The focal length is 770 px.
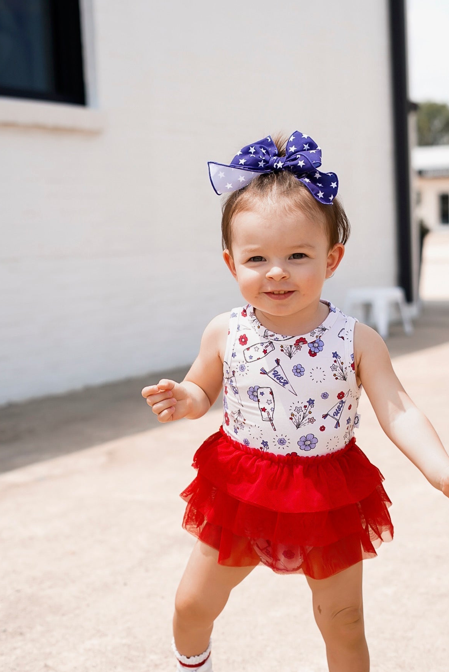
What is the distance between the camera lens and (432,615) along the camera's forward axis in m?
2.26

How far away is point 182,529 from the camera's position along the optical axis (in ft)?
9.80

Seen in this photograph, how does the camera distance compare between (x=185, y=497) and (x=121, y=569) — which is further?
(x=121, y=569)

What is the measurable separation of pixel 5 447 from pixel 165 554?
1756mm

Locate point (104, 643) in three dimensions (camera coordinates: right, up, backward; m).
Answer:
(-0.34, -0.86, -2.16)

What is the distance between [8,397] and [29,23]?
267 cm

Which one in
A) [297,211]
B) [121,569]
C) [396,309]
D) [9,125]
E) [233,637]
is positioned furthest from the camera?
[396,309]

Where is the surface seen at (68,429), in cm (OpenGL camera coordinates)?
(-91, -55, -452)

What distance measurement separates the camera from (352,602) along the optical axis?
5.39 ft

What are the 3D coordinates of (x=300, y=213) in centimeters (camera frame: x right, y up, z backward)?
(16, 25, -160)

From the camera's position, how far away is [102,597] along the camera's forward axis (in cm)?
243

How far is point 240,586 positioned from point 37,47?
14.7 feet

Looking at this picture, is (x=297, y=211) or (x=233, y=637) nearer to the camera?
(x=297, y=211)

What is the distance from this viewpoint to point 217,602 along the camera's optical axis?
172 centimetres

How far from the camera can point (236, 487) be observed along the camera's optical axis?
5.47 feet

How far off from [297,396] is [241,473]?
0.68 feet

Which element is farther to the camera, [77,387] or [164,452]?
[77,387]

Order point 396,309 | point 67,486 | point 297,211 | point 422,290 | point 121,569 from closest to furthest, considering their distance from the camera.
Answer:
point 297,211, point 121,569, point 67,486, point 396,309, point 422,290

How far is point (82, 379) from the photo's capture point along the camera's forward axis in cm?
573

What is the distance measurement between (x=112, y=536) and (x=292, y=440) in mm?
1452

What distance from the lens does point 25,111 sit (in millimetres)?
5168

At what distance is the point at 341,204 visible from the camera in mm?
1749

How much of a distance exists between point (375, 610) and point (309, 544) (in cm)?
86
